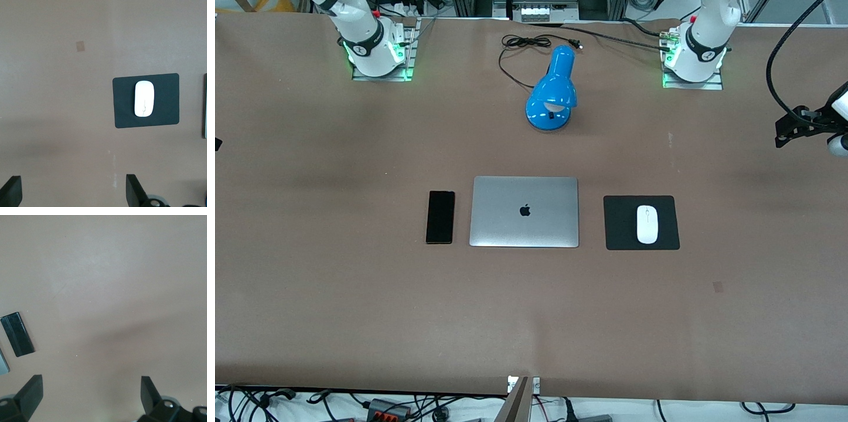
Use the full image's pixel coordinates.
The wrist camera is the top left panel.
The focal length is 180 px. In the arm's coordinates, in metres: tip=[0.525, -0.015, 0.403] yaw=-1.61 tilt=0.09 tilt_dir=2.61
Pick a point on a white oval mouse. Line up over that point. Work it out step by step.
White oval mouse: at (143, 98)
Where the gripper would land: (87, 110)
Offset right in the picture ~ 0.174 m
Offset up in the picture ~ 0.035 m
Picture right, in the arm's axes = (cos(yaw), sin(yaw)) = (cos(-1.61), sin(-1.61)) = (-0.039, -0.999)
Picture up, in the arm's axes = (-sin(yaw), cos(yaw)) = (0.999, -0.039)
Move = offset right * picture right + offset up * picture up = 0.174 * (-0.039, -0.999) + 0.035 * (0.999, -0.039) = (0.028, -0.175) m
Goal = tip + move = (0.525, -0.015) + (0.028, -0.175) = (0.553, -0.190) m
Length of the move = sqrt(0.028**2 + (-0.175)**2) = 0.177 m
Already lined up (within 0.02 m)? 0.177 >= 0.02, so no
